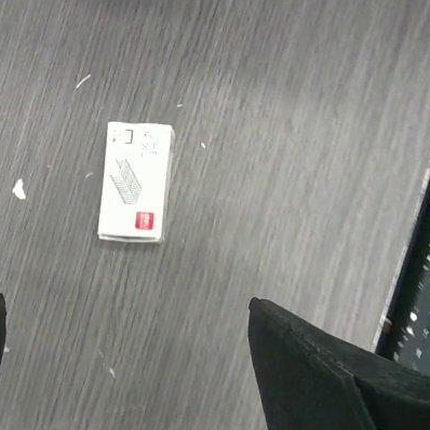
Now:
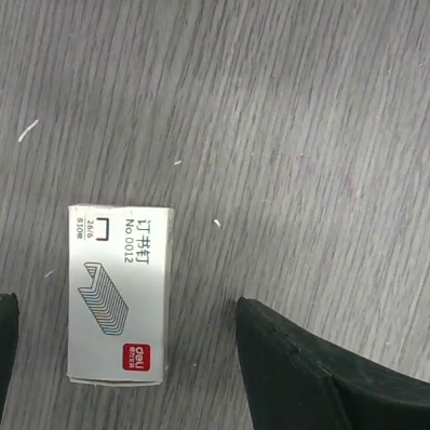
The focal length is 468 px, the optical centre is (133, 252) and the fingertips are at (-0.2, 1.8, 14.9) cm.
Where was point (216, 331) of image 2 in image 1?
[199, 217]
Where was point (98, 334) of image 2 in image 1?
[120, 203]
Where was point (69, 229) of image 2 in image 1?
[107, 136]
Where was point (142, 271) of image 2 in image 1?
[152, 163]
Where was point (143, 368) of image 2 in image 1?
[148, 228]
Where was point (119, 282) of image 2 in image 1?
[137, 171]
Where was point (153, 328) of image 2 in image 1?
[157, 202]
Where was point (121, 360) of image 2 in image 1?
[134, 222]
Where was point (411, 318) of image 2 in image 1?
[329, 213]
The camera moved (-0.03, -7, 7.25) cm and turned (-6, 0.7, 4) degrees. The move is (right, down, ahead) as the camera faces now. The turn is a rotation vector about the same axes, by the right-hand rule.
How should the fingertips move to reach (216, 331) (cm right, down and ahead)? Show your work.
In image 1: (199, 217)
Lens distortion: small
Without the rotation = (199, 217) rotated by (6, -0.7, -4) degrees = (190, 163)
Shift in y = 163 - 331 = -168 px
Pixels from centre = 163 - 252 = -89 px
Depth = (focal length · move down - pixels from centre · move ahead) / shift = (468 · (-7) - (-89) · 7.25) / (-168) = (-3276 - (-645.25)) / (-168) = -2630.75 / (-168) = 15.7 cm
Right of the camera = (x - centre x) · depth / focal length = (216 - 133) · 15.7 / 468 = 2.8 cm
Down from the camera = (y - centre y) · depth / focal length = (331 - 252) · 15.7 / 468 = 2.7 cm
From the fingertips = (right, down, depth) - fingertips = (2.8, 2.7, 15.7) - (-0.2, 1.8, 14.9) = (3.0, 0.9, 0.8) cm
If I closed now, would that point be between the fingertips? maybe
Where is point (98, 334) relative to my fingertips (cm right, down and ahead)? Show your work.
In image 1: (120, 203)
Lens distortion: small
Without the rotation = (120, 203) rotated by (6, -0.7, -4) degrees = (109, 154)
Shift in y = 154 - 334 = -180 px
Pixels from centre = 154 - 252 = -98 px
Depth = (focal length · move down - pixels from centre · move ahead) / shift = (468 · (-7) - (-98) · 7.25) / (-180) = (-3276 - (-710.5)) / (-180) = -2565.5 / (-180) = 14.3 cm
Right of the camera = (x - centre x) · depth / focal length = (98 - 133) · 14.3 / 468 = -1.1 cm
Down from the camera = (y - centre y) · depth / focal length = (334 - 252) · 14.3 / 468 = 2.5 cm
From the fingertips = (right, down, depth) - fingertips = (-1.1, 2.5, 14.3) - (-0.2, 1.8, 14.9) = (-0.9, 0.7, -0.6) cm
If I closed now, would that point be between the fingertips? yes
